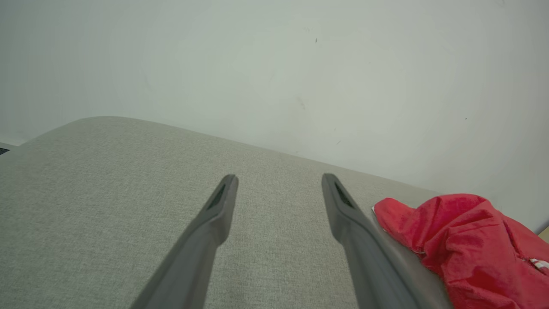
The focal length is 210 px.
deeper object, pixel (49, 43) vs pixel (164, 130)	Pixel (49, 43)
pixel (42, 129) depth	59.4 centimeters
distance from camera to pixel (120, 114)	58.8 centimeters
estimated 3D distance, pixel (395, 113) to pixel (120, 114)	80.3 centimeters
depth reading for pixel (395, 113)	64.1 centimeters
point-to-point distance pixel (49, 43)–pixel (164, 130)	43.7 centimeters
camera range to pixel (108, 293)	14.7 centimeters
